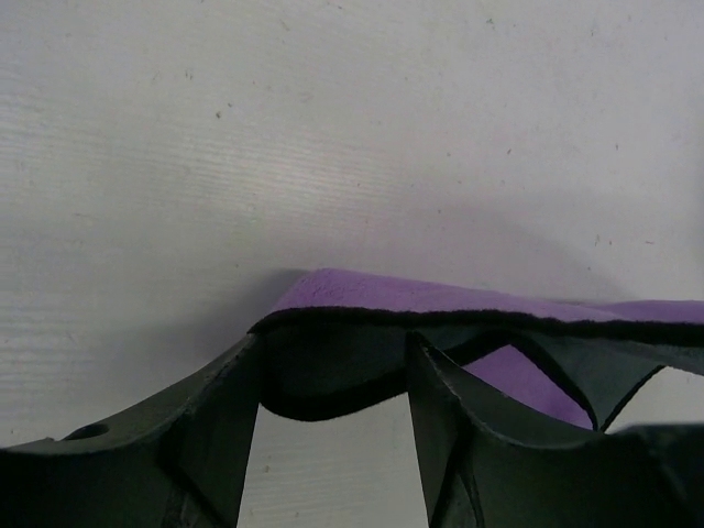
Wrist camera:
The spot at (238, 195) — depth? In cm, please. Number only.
18.2
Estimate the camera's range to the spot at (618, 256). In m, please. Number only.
0.306
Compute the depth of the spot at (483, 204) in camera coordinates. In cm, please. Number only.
24.3
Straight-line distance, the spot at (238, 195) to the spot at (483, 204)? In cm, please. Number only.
13.7
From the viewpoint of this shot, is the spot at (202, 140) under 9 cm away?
nope
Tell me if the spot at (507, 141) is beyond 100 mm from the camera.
yep
